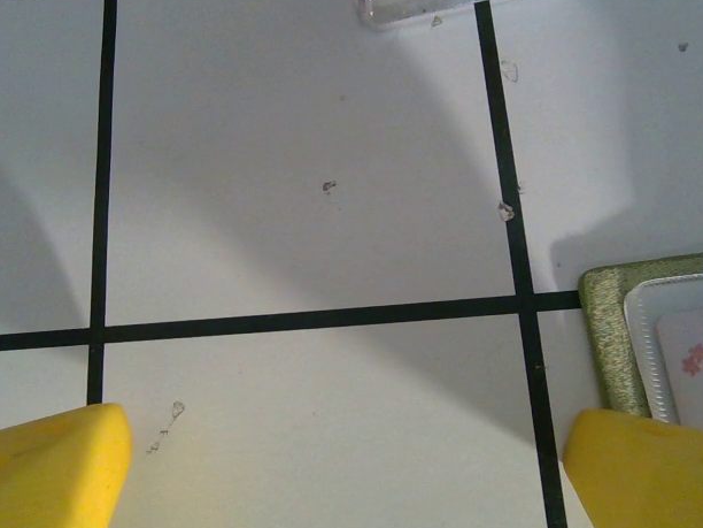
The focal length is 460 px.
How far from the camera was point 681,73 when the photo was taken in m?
0.106

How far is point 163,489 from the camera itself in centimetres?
9.9

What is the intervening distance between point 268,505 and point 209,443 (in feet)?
0.060

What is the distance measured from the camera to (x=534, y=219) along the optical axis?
0.102 meters

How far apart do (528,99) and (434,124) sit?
23 millimetres

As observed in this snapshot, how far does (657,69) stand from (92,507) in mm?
151

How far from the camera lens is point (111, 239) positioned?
0.111 meters

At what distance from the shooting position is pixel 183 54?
119mm

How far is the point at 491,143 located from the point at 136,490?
113 mm

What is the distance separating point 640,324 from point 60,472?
113 millimetres

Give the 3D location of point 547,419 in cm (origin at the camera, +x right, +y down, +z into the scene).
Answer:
(4.1, 3.2, 9.5)

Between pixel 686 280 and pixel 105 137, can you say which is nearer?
pixel 686 280

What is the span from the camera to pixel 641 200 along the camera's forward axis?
0.331ft

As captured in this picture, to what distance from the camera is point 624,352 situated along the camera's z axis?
0.095 m

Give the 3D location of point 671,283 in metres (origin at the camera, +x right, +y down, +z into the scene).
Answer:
(0.068, 0.004, 0.096)

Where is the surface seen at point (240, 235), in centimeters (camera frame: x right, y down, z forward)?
(-2.6, -0.7, 10.8)

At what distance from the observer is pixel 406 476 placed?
0.312 ft

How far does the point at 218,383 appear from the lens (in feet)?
0.336
